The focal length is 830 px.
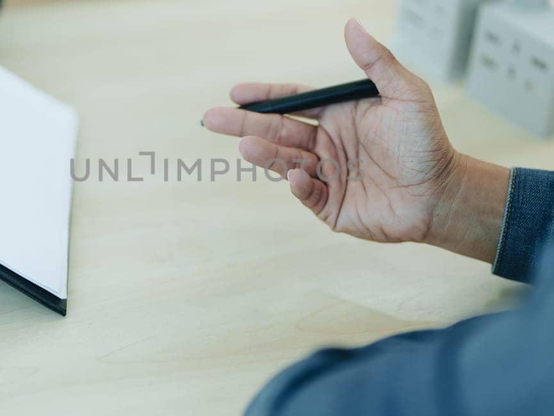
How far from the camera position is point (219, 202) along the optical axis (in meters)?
0.76

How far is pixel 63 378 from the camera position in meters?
0.59

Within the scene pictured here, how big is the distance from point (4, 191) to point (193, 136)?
0.22m

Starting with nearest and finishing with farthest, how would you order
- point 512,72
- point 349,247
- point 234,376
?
point 234,376 → point 349,247 → point 512,72

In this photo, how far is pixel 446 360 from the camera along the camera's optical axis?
427mm

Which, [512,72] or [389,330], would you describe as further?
[512,72]

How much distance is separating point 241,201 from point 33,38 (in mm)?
365

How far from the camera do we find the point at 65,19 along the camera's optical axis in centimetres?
98

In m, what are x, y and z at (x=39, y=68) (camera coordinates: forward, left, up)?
(0.90, 0.26, 0.15)

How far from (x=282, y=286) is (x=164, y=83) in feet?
1.06

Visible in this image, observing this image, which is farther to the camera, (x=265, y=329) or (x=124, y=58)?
(x=124, y=58)

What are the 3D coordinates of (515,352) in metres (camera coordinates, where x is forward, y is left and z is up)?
(0.41, -0.11, -0.07)

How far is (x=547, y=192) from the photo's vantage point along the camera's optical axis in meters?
0.70

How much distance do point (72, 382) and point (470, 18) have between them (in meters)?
0.59

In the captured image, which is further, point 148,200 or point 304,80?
point 304,80

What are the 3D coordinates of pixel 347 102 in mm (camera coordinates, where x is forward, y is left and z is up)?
(739, -62, 93)

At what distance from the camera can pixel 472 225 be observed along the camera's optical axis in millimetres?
696

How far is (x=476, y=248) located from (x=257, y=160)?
193 mm

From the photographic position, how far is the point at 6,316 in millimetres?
626

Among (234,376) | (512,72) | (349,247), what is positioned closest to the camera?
(234,376)

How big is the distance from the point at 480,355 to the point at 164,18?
0.70m

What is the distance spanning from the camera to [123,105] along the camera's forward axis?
34.0 inches

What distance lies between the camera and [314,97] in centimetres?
73
